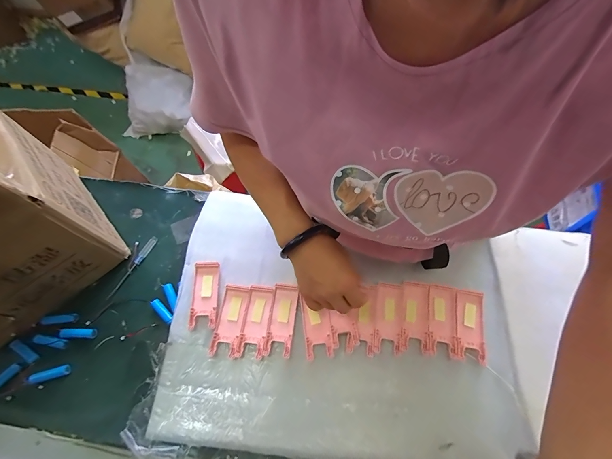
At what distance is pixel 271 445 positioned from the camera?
1.254ft

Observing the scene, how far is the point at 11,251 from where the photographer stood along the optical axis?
14.01 inches

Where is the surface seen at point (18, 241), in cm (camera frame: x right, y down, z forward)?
(-33.9, 1.4, 35.1)

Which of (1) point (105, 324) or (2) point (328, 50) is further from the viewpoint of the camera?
(1) point (105, 324)

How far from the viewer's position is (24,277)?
15.52 inches

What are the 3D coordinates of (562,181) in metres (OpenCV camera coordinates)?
(0.190, -0.036, 0.216)

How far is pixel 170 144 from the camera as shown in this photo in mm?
1583

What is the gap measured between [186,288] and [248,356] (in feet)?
0.47

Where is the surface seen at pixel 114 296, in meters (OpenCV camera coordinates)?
(-0.312, 0.109, 0.487)

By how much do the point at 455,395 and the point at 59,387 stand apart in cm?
55.7

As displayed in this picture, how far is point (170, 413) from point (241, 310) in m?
0.16

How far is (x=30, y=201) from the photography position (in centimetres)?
33.3

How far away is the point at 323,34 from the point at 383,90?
55mm

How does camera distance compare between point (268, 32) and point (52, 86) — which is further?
point (52, 86)

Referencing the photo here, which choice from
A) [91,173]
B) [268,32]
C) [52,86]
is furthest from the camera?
[52,86]

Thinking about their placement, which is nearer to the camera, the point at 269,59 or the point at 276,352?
the point at 269,59

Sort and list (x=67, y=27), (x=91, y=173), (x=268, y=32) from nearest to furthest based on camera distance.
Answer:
(x=268, y=32) → (x=91, y=173) → (x=67, y=27)

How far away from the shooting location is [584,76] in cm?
16.2

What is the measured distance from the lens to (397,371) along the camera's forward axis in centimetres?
41.5

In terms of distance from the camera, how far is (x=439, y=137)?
218mm

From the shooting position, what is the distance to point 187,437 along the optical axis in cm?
38.1

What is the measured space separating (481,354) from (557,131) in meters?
0.35

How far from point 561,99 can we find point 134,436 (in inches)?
21.84
